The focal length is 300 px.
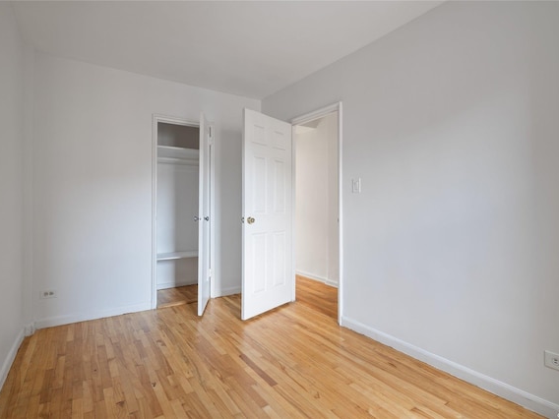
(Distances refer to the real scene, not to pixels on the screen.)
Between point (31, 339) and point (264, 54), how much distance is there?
3192 mm

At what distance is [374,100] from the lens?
2535 millimetres

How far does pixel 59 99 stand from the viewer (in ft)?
9.19

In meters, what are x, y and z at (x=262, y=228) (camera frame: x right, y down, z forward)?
(-0.18, 0.20, 3.07)

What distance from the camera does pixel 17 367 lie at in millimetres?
2047

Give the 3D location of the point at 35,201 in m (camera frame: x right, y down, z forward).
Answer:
(-2.21, -0.08, 2.69)

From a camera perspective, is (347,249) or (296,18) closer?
(296,18)

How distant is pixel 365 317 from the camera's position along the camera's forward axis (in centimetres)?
262

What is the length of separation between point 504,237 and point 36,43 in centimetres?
386

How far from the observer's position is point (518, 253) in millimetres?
1712

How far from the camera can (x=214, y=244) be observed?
11.9 ft

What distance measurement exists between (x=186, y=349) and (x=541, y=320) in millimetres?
2300

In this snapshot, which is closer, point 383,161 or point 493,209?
point 493,209

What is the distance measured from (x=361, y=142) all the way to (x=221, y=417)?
2238 mm

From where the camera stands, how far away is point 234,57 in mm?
2835

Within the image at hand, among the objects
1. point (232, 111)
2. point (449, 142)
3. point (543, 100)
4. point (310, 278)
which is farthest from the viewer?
point (310, 278)

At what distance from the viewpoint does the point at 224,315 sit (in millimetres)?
3063

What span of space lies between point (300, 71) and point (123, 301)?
302cm

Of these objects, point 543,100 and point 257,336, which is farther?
point 257,336

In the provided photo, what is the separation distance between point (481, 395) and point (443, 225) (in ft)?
3.39

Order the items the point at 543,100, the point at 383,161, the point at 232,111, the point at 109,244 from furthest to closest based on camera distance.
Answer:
1. the point at 232,111
2. the point at 109,244
3. the point at 383,161
4. the point at 543,100

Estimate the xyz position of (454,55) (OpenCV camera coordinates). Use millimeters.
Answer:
(1167, -1029, 2007)

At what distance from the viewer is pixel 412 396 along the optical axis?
1754mm
